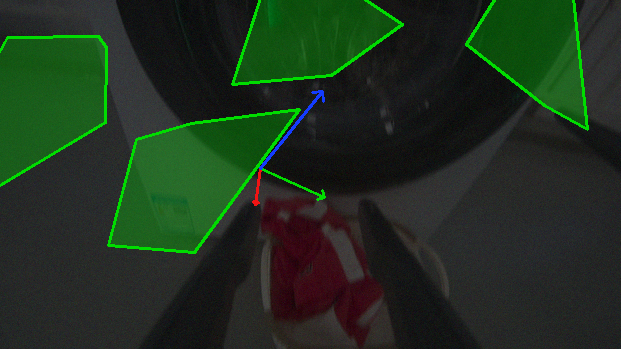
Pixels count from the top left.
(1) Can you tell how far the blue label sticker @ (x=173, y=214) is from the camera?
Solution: about 49.7 centimetres
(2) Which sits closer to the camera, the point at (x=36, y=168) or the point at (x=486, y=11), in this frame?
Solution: the point at (x=486, y=11)
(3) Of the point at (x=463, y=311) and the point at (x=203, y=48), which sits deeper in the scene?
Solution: the point at (x=463, y=311)
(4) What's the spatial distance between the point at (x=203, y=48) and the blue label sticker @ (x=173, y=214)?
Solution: about 34.9 centimetres
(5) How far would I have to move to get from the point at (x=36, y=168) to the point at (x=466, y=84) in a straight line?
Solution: about 98.1 centimetres
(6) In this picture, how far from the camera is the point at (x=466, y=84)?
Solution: about 29.8 centimetres
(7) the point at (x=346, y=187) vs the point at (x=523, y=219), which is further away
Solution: the point at (x=523, y=219)
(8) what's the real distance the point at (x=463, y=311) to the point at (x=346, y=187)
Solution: about 39.1 centimetres
